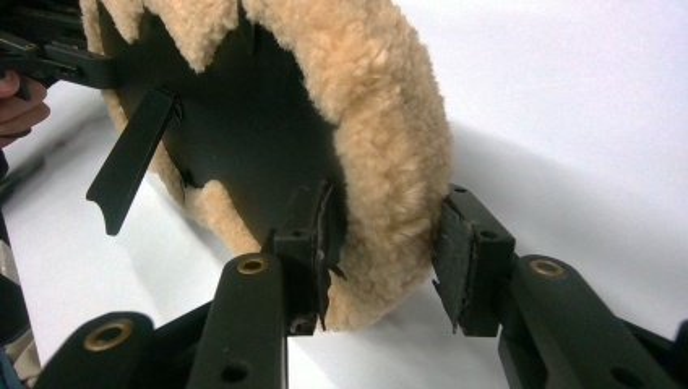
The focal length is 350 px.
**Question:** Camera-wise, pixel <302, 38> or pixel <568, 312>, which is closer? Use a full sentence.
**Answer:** Of the two, pixel <302, 38> and pixel <568, 312>, the one nearest the camera is pixel <568, 312>.

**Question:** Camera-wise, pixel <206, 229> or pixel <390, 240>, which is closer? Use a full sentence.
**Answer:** Of the two, pixel <206, 229> and pixel <390, 240>, the one nearest the camera is pixel <390, 240>.

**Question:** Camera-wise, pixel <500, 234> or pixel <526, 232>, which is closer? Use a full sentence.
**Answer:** Of the two, pixel <500, 234> and pixel <526, 232>, the one nearest the camera is pixel <500, 234>.

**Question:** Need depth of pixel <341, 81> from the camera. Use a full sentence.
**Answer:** The camera sees pixel <341, 81> at a depth of 0.076 meters.

